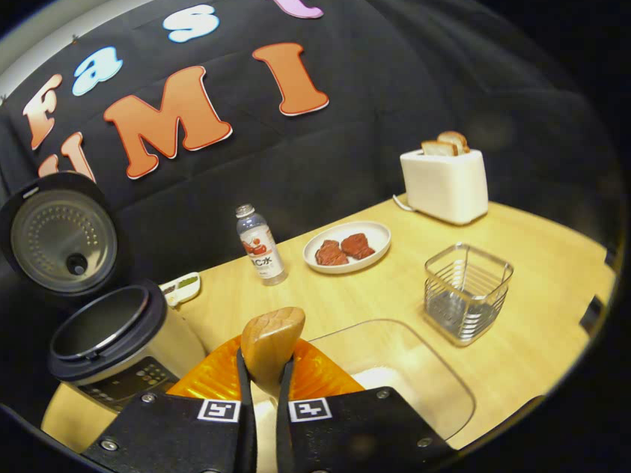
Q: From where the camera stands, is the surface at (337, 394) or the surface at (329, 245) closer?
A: The surface at (337, 394).
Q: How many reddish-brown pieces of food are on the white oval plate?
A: There are two pieces on the plate.
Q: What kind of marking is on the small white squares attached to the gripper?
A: Black-and-white square tag patterns
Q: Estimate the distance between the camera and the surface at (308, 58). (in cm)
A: Approx. 55.5 cm.
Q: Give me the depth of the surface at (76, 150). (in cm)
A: Approx. 43.3 cm.
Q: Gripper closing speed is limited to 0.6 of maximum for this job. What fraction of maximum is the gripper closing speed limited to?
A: 0.6 of maximum
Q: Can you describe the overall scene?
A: A gripper is holding a wooden object over a light wood table set with kitchen items, including an open rice cooker, a bottle, a plate of food, a wire basket and a white toaster with bread in it. Behind the table is a black backdrop with large colourful letters on it.
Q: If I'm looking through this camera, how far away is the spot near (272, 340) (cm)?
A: Approx. 9.1 cm.
